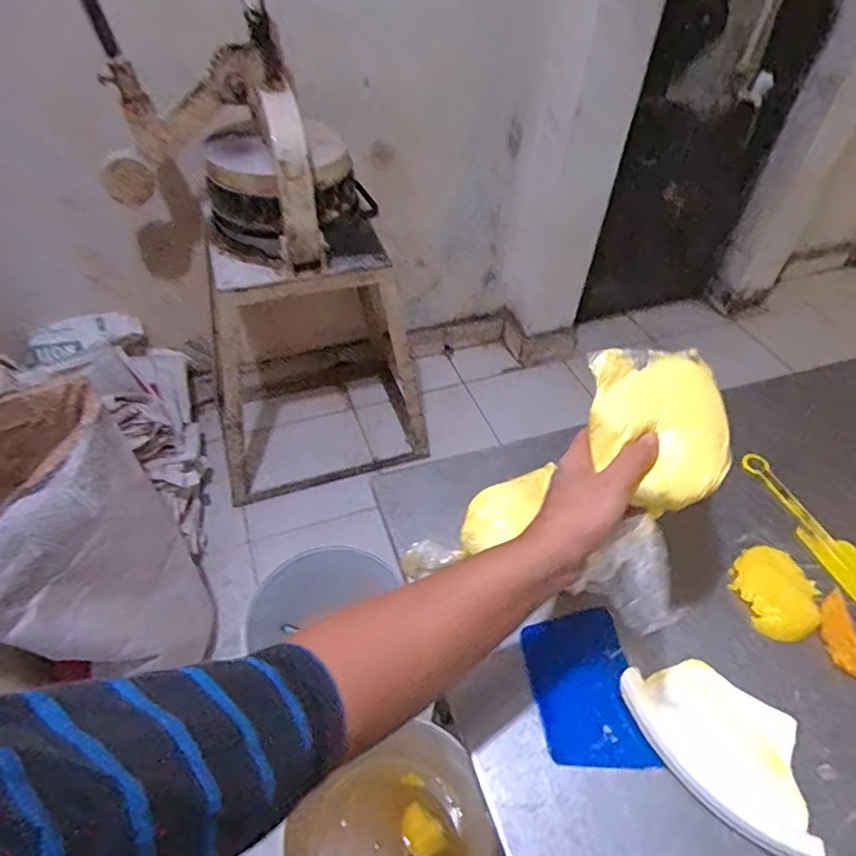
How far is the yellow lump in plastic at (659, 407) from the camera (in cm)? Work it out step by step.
Edge pixels: (659, 350), (659, 517)
Actual size ≈ 13.0 cm
Size in the image = 517 - 350 = 167 px
Focal length ≈ 560 px
Distance = focal length × actual size / size in the image = 560 × 13.0 / 167 = 43.6 cm
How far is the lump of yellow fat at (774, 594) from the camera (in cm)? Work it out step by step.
Edge pixels: (775, 548), (775, 642)
Actual size ≈ 9.2 cm
Size in the image = 642 - 548 = 94 px
Distance = focal length × actual size / size in the image = 560 × 9.2 / 94 = 54.8 cm
